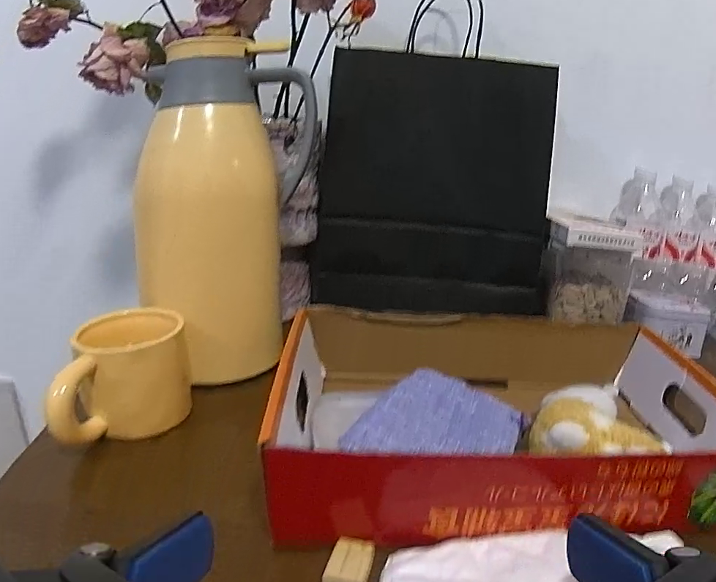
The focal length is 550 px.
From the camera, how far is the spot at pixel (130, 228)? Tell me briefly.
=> Estimated at 739 millimeters.
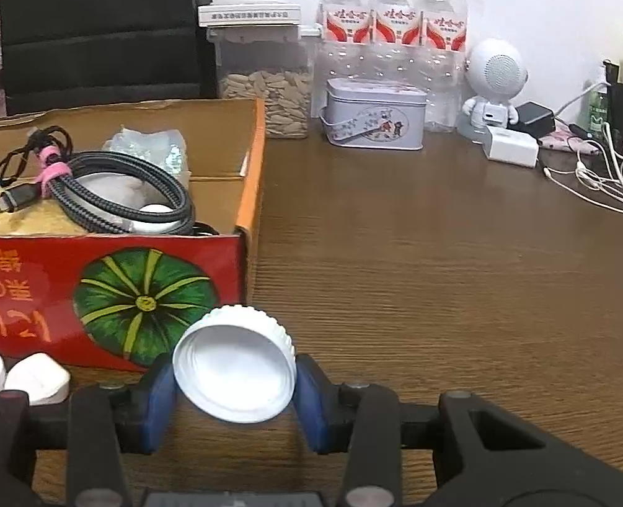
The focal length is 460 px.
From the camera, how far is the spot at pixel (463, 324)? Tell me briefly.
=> Estimated at 238 millimeters.
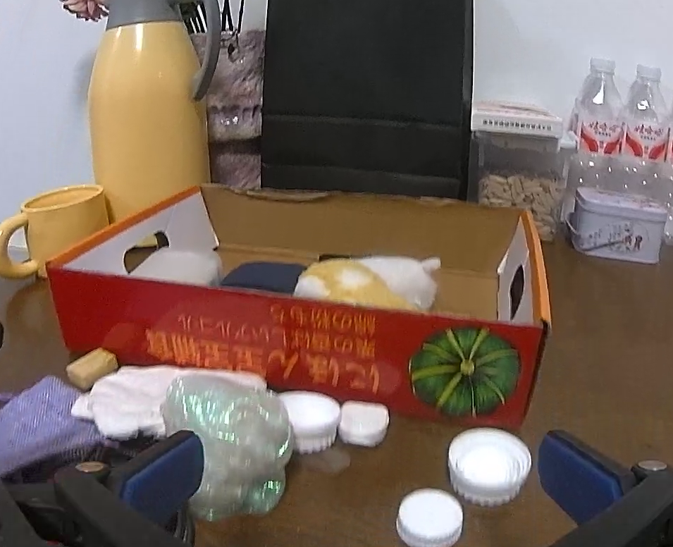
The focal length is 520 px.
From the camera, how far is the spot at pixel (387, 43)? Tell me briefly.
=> Estimated at 568 millimeters.
